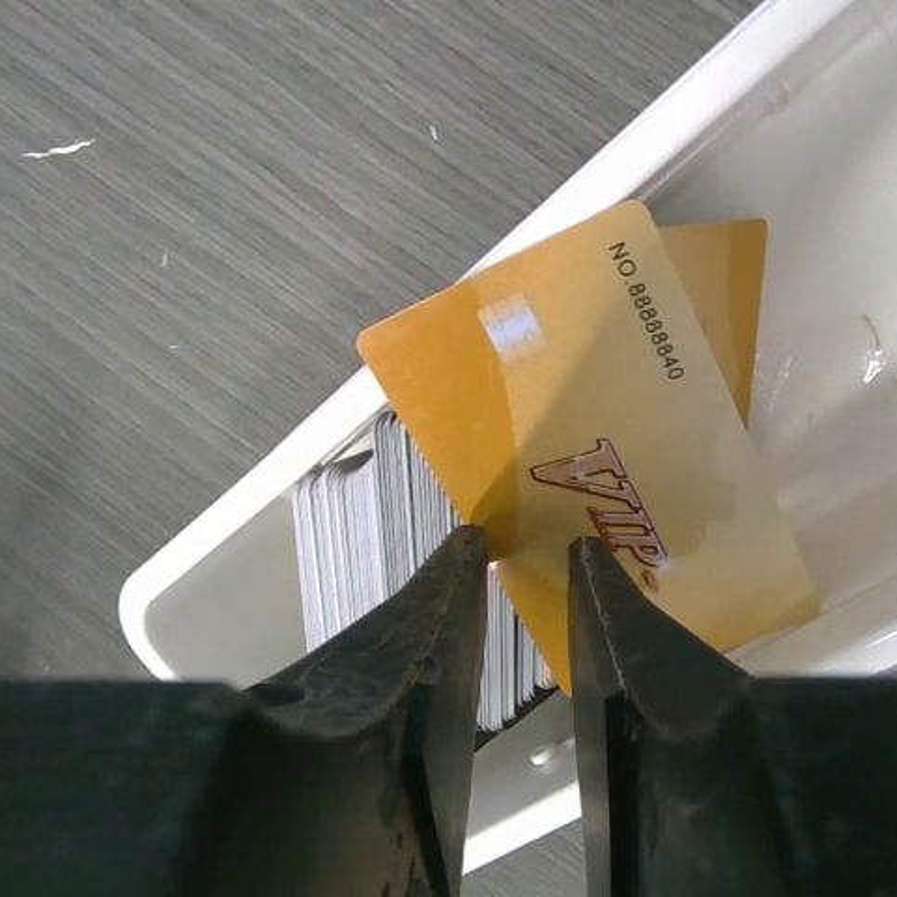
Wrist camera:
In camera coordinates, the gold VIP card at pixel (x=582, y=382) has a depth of 136 mm.
